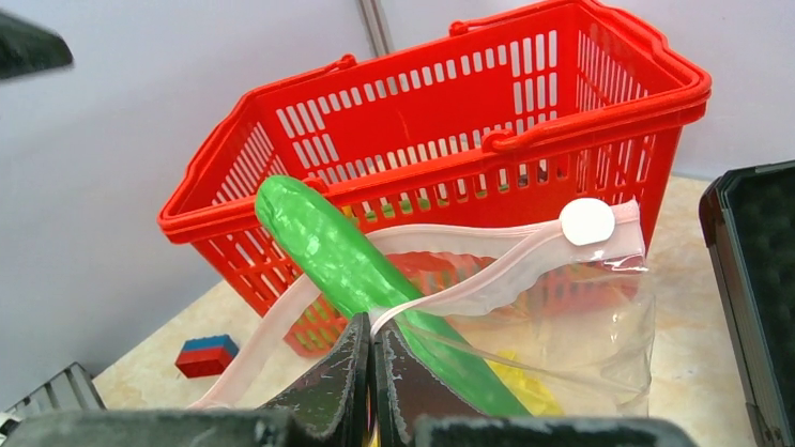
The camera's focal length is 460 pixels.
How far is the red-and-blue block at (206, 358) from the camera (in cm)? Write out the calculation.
Actual size ≈ 4.7 cm
Opposite edges: (204, 338), (209, 375)
Size in pixels = √((209 - 204)² + (375 - 338)²) = 37 px
Distance = focal length × actual size / size in pixels = 460 × 4.7 / 37 = 58.4 cm
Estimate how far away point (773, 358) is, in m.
0.31
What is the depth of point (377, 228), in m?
0.40
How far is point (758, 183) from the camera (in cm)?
32.0
